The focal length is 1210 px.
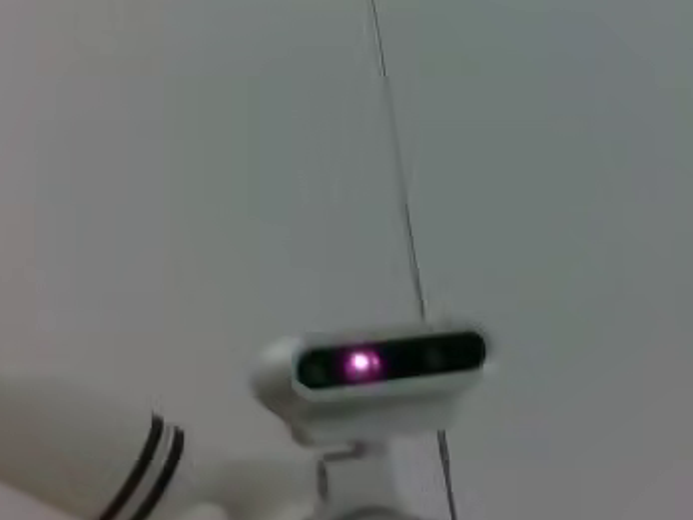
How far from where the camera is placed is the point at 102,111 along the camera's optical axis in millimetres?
796

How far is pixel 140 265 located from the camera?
2.615ft

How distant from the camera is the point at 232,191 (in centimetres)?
80.0

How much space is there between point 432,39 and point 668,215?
0.201m

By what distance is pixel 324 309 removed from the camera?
79.9cm

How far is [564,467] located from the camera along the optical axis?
813mm

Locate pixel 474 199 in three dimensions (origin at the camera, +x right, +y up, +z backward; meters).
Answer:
(0.086, 0.041, -0.808)

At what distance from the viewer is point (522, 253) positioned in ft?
2.658

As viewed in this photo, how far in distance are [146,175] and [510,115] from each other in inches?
9.61

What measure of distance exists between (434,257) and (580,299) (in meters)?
0.103

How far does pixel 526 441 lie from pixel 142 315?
0.265 metres

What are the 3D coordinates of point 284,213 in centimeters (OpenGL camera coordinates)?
(-4.1, 3.1, -80.2)

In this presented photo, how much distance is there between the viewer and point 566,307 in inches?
31.97

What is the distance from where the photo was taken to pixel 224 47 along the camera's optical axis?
797mm

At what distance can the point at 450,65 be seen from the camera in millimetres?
805

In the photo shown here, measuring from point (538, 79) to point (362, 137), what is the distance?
0.414 feet

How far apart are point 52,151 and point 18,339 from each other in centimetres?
12.1

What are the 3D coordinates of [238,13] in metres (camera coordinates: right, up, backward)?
(-0.071, 0.163, -0.796)
